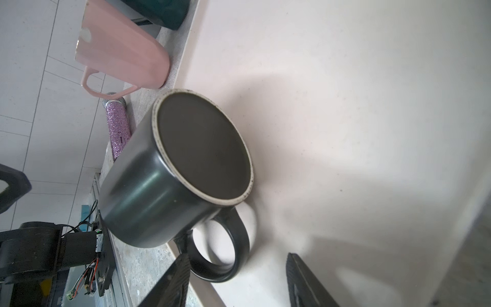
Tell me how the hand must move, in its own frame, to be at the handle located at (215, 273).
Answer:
Left: 1.4 cm, down: 3.7 cm and forward: 1.9 cm.
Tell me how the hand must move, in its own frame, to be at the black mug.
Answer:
Left: 2.5 cm, up: 4.7 cm and forward: 0.8 cm.
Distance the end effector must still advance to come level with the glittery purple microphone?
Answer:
28.0 cm.
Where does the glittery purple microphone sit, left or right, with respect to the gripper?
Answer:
Left.
